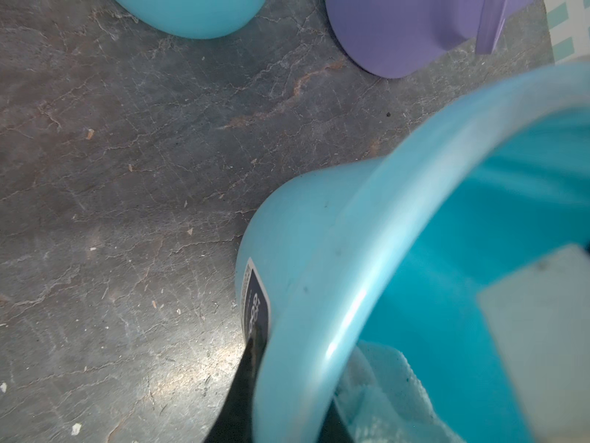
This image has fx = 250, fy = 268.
between the spot at (426, 105) and the spot at (451, 33) which is further from camera
The spot at (426, 105)
In three-dimensional space, how far apart are the spot at (451, 33) and the spot at (48, 318)?
40.6 centimetres
what depth is the spot at (48, 318) at
18.2 centimetres
Straight-line distance, the spot at (25, 37) to the spot at (172, 249)?
19.7 centimetres
